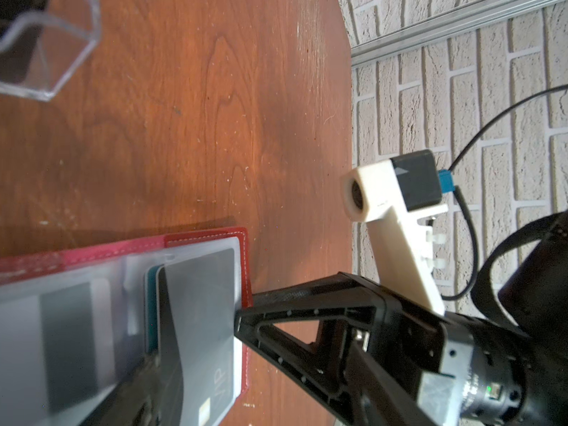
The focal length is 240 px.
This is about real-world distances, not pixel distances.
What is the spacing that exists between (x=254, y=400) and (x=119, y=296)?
0.146 metres

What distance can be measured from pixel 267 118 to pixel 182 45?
0.307 ft

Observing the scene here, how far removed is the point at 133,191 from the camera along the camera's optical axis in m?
0.092

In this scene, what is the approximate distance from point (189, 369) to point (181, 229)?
0.062m

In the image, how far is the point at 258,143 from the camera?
188mm

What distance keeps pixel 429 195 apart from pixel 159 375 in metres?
0.157

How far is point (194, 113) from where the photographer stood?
0.410ft

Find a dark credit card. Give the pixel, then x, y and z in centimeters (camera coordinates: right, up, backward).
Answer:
[202, 313], at (-4.1, -4.7, -11.4)

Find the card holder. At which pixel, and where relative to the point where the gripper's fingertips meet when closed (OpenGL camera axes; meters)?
[210, 235], offset (-0.029, 0.042, -0.036)

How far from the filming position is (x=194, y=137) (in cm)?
12.5

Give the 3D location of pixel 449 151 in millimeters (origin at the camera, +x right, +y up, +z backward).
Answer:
(346, 122, -558)

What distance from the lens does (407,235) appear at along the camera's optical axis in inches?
5.56

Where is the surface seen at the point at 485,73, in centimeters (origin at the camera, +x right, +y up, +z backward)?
(40.1, 26.3, -54.6)

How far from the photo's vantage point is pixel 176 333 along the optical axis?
9.8cm

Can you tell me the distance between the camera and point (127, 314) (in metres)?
0.082

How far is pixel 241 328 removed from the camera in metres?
0.136

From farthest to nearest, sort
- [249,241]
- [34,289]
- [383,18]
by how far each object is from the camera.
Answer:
[383,18] → [249,241] → [34,289]

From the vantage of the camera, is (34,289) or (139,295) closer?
(34,289)

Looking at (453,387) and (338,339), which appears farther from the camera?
(338,339)
